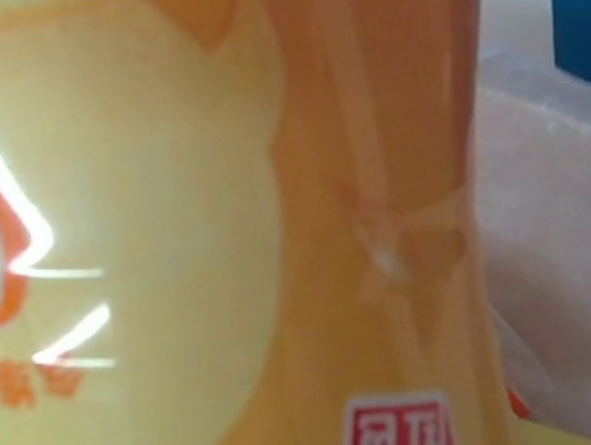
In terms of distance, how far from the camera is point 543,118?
0.17 m

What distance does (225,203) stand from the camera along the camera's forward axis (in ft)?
0.18

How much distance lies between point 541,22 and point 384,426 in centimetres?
34.8

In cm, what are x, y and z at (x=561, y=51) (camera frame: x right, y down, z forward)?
(14.0, -9.0, 36.8)

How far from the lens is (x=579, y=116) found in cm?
15.9

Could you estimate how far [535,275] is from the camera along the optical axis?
0.678 feet

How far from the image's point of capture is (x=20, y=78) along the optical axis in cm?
5.2

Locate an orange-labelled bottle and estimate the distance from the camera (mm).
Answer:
(176, 216), 53 mm

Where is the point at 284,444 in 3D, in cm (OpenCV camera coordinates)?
(-0.1, 1.6, 5.3)

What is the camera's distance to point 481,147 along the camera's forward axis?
7.31 inches

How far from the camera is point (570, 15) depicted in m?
0.35

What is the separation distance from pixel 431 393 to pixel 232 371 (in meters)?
0.02

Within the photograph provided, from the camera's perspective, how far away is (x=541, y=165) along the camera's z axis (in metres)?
0.17
